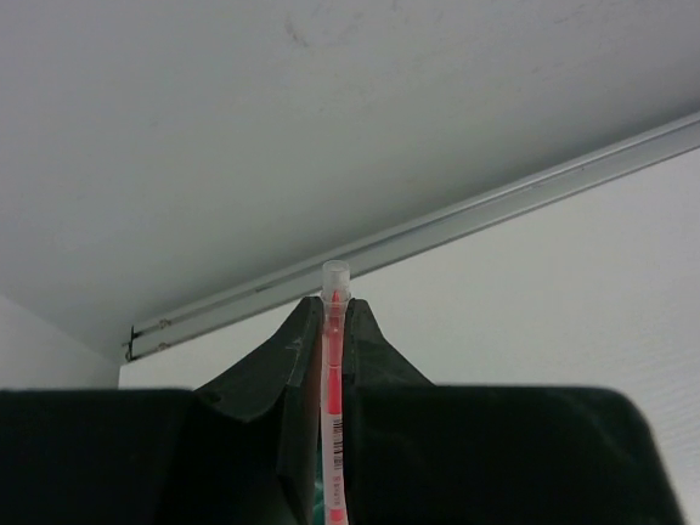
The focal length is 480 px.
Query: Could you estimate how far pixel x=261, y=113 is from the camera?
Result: ~15.5 in.
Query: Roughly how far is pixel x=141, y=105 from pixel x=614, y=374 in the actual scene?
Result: ~16.1 in.
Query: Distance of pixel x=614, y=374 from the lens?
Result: ~13.4 in.
